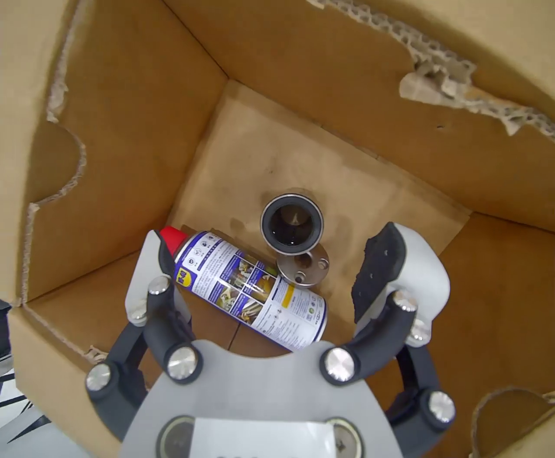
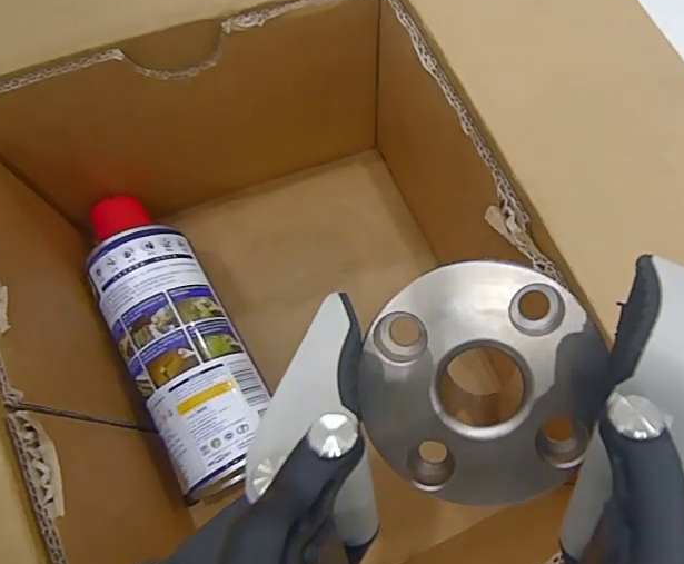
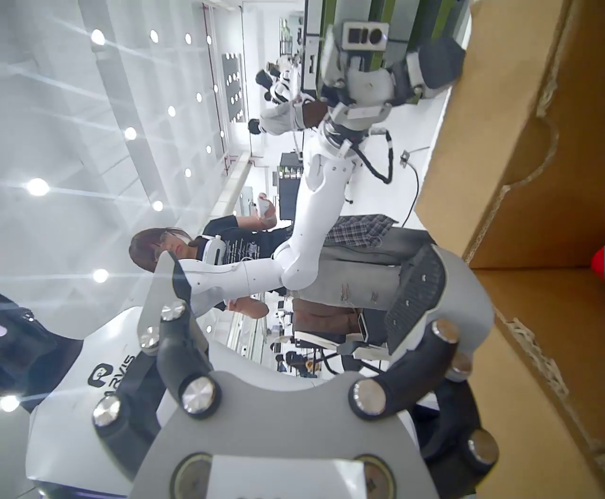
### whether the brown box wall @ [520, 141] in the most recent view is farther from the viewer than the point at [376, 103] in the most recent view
no

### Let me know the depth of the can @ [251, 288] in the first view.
I'd say 19.5 cm.

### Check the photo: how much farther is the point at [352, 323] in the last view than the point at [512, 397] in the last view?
by 120.4 cm

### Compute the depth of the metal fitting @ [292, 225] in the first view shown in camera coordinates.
It's 19.6 cm away.

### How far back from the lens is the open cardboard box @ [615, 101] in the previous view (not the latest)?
25.1 cm or so.

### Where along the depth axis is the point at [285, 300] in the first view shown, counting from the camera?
The depth is 19.7 cm.

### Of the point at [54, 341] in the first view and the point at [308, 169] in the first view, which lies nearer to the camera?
Going with the point at [54, 341] in the first view.

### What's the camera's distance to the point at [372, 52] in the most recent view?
It's roughly 27.3 cm from the lens.

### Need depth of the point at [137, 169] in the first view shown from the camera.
Looks like 17.0 cm.

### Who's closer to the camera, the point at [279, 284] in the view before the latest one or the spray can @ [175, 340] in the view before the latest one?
The spray can @ [175, 340] in the view before the latest one, I think.

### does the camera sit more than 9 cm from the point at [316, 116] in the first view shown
yes

